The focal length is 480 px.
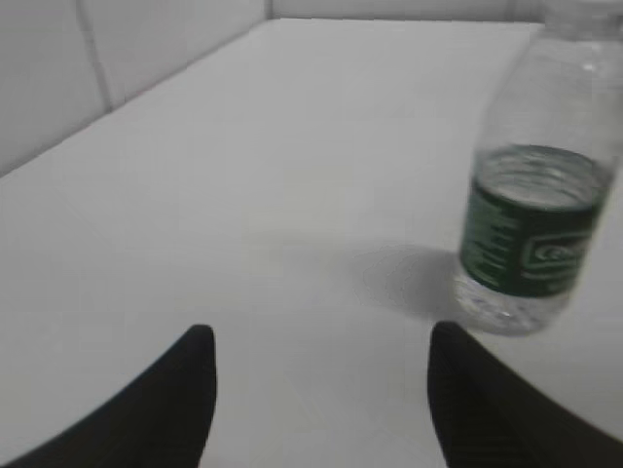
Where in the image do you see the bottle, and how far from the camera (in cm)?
[532,209], 19.8 cm

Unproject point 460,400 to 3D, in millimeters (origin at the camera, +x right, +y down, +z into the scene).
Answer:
(30, 37, 98)

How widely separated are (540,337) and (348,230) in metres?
0.130

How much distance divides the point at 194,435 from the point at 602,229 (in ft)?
0.924

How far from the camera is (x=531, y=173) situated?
0.649 ft

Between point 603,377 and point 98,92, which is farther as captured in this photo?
point 98,92

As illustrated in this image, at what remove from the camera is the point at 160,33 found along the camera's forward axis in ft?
1.863

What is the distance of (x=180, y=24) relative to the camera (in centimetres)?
59.8

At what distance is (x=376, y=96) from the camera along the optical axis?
49.8 cm

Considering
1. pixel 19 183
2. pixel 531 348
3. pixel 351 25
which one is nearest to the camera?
pixel 531 348

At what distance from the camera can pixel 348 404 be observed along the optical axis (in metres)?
0.209

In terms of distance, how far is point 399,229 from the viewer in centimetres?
31.3

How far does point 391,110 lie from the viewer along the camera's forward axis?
0.465 metres

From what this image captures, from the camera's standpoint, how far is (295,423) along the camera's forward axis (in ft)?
0.669

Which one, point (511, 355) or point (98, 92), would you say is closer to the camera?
point (511, 355)

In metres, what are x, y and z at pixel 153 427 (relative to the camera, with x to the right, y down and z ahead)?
(-0.026, 0.034, 0.079)

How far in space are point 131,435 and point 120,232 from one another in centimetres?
28.3

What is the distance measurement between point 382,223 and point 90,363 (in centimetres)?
19.0
